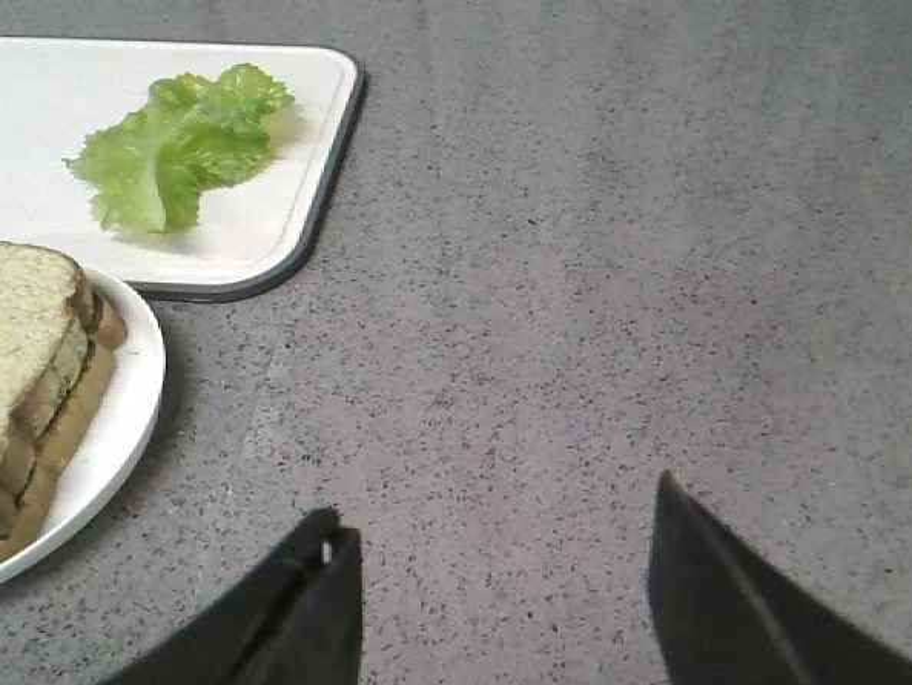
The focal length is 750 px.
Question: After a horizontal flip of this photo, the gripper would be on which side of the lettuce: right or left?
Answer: left

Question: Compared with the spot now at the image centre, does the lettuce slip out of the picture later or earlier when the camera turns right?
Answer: earlier

